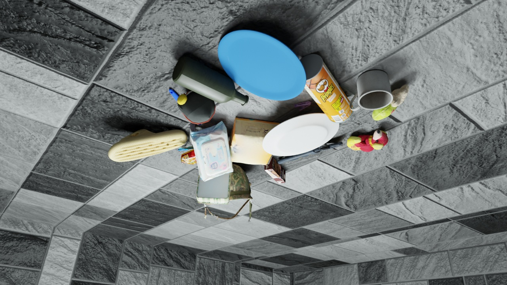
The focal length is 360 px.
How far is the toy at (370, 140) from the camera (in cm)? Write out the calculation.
Edges: (348, 147), (388, 137)
Physical size parallel to the image plane ≈ 13.4 cm
Size in the image = √((388 - 348)² + (147 - 137)²) = 41 px
Distance = focal length × physical size / size in the image = 360 × 13.4 / 41 = 117.7 cm
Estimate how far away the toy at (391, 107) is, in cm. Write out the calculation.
Edges: (408, 85), (374, 120)
Physical size parallel to the image plane ≈ 12.8 cm
Size in the image = √((408 - 374)² + (120 - 85)²) = 49 px
Distance = focal length × physical size / size in the image = 360 × 12.8 / 49 = 94.0 cm
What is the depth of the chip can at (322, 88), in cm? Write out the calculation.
Edges: (302, 56), (344, 121)
Physical size parallel to the image plane ≈ 19.7 cm
Size in the image = √((344 - 302)² + (121 - 56)²) = 77 px
Distance = focal length × physical size / size in the image = 360 × 19.7 / 77 = 92.1 cm
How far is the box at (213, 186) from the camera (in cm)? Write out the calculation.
Edges: (197, 188), (229, 188)
Physical size parallel to the image plane ≈ 11.6 cm
Size in the image = 229 - 197 = 32 px
Distance = focal length × physical size / size in the image = 360 × 11.6 / 32 = 130.5 cm
